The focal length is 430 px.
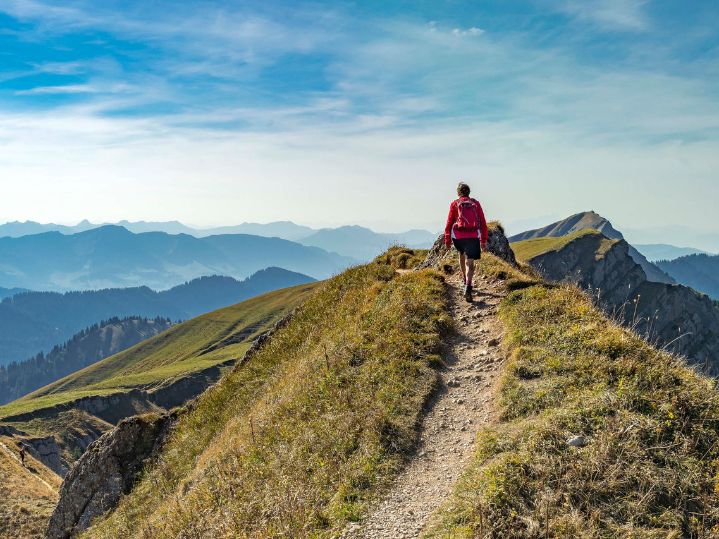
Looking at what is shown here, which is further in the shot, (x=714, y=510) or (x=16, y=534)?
(x=16, y=534)

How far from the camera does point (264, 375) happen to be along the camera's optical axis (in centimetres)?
1833

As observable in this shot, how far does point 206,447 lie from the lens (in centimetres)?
1594

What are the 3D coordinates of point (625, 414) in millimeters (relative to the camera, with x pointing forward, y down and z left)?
(7195, 2423, -4433)

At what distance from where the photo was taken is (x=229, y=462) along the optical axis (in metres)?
11.1

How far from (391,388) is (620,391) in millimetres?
4900

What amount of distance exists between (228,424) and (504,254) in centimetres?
1391

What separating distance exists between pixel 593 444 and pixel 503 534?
2.18 metres

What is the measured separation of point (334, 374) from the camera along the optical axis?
1248 centimetres

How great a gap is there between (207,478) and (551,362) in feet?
28.9

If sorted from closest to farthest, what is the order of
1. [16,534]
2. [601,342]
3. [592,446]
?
1. [592,446]
2. [601,342]
3. [16,534]

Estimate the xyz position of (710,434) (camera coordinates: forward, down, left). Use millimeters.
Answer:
(6807, 2604, -5514)

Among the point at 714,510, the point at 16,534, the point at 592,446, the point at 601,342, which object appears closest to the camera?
the point at 714,510

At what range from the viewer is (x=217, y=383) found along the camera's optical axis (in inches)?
813

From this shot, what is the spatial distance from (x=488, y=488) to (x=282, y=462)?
463 centimetres

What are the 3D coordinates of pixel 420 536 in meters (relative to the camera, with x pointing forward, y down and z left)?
(6.33, 3.95, -0.90)

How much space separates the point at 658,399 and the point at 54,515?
22542mm

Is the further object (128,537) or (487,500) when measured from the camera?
(128,537)

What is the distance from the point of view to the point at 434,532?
245 inches

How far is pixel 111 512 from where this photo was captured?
53.4ft

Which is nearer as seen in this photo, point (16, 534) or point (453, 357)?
point (453, 357)

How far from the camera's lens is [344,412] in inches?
402

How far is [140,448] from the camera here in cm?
1879
